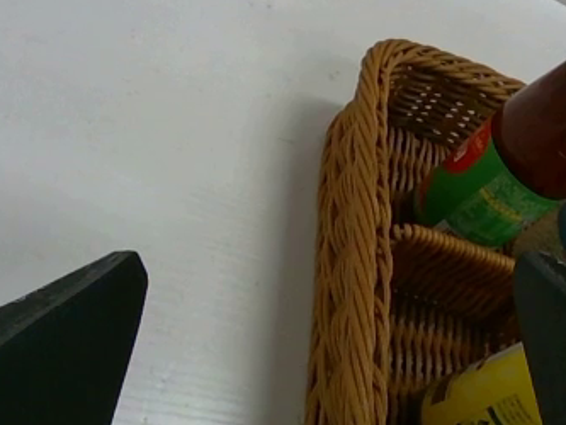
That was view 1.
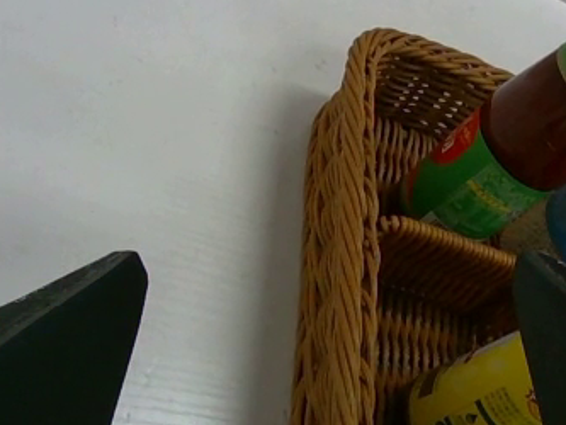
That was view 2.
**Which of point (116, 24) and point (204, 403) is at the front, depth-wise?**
point (204, 403)

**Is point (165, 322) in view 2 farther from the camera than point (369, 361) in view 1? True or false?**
true

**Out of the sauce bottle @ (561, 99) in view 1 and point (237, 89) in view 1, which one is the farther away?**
point (237, 89) in view 1

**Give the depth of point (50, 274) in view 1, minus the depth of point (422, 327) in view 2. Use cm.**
-5.5

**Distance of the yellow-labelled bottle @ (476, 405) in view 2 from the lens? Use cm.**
24.4

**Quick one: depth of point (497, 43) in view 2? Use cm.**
50.0

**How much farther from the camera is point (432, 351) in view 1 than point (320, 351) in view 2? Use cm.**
4.8

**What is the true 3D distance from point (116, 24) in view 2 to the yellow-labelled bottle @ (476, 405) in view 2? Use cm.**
25.3

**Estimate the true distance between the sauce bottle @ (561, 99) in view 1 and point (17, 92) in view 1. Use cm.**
23.8

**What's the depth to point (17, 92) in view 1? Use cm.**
30.9

